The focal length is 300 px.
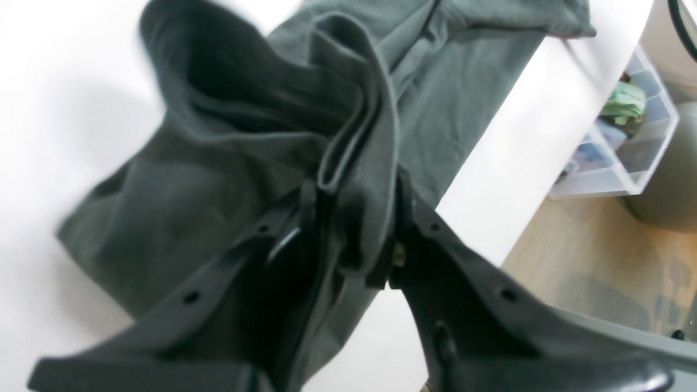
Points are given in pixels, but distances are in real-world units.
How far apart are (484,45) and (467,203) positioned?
0.145m

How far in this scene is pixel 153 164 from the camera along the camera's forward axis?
0.169 meters

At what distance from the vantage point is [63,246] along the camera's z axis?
0.159 metres

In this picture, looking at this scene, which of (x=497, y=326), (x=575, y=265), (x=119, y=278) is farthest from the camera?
(x=575, y=265)

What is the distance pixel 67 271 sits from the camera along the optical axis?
0.528ft

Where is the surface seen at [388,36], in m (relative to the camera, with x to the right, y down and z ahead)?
(0.025, -0.120, 0.218)

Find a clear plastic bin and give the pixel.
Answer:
[621,136]

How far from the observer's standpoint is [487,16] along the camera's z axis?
0.835 ft

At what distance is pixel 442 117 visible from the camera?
0.774ft

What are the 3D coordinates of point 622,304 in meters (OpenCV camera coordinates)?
(1.431, 0.563, 1.555)

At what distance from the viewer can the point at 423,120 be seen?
0.746ft

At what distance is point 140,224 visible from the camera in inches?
6.05

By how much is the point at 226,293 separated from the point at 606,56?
456mm

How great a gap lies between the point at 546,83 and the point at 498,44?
7.0cm

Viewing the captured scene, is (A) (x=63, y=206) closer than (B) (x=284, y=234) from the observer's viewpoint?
No

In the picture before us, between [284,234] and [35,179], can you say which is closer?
[284,234]

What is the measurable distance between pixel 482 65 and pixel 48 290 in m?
0.342

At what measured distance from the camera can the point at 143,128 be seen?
6.74 inches
